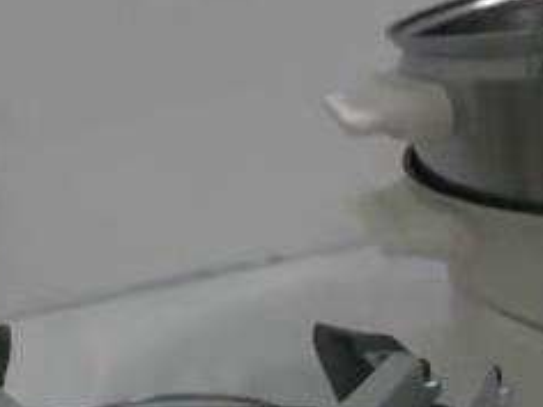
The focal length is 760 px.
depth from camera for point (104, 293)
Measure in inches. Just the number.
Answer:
28.7
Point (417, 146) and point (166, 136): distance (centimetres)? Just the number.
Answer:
34.4
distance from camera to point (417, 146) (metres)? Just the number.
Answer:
0.398
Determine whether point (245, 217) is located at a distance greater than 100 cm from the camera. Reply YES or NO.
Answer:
NO
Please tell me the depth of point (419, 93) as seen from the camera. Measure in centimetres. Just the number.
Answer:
35.6
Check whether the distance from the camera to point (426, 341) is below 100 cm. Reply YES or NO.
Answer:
YES
